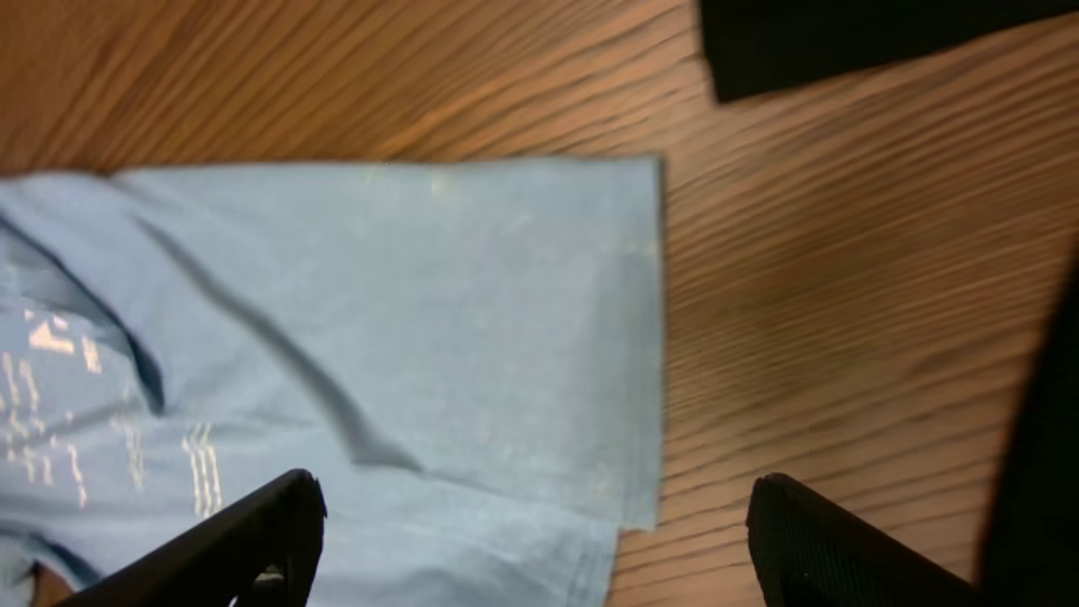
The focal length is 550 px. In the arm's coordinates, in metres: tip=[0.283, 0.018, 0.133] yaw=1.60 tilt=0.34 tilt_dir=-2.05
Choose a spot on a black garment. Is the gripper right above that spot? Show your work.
Black garment: at (781, 42)
Where the gripper would land: (640, 299)
Error right in the image ≈ 0.044 m
Error up in the image ≈ 0.096 m
Image right, in the arm's axes = (cos(yaw), sin(yaw)) = (cos(1.60), sin(1.60)) = (-0.029, 1.000)
Image up, in the arm's axes = (-sin(yaw), cos(yaw)) = (-1.000, -0.029)
Move = error right · image right + error up · image up = 0.044 · (-0.029, 1.000) + 0.096 · (-1.000, -0.029) = (-0.097, 0.041) m
New position = tip + move = (0.283, 0.018) + (-0.097, 0.041) = (0.186, 0.059) m
Distance to move = √((-0.097)² + 0.041²) = 0.105 m
Lined up (within 0.02 m)? 0.105 ≥ 0.02, so no
